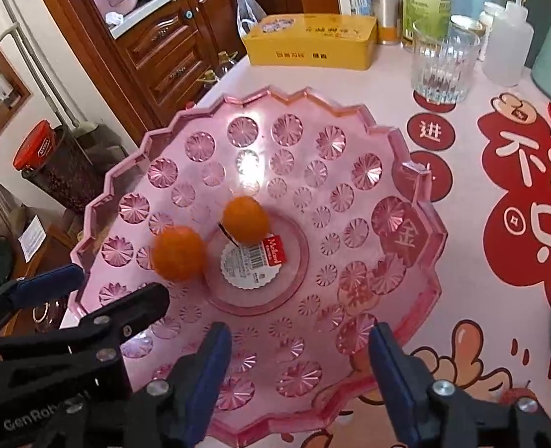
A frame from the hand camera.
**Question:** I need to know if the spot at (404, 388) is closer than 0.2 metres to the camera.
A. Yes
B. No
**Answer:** A

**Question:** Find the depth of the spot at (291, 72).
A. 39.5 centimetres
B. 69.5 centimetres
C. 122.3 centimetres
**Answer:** A

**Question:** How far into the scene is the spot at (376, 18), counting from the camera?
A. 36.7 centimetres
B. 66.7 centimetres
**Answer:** A

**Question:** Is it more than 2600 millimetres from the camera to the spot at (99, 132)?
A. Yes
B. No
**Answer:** B

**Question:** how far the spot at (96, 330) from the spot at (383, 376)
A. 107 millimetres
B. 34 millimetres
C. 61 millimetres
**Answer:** A

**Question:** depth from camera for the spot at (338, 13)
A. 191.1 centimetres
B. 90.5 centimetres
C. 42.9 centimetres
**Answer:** C

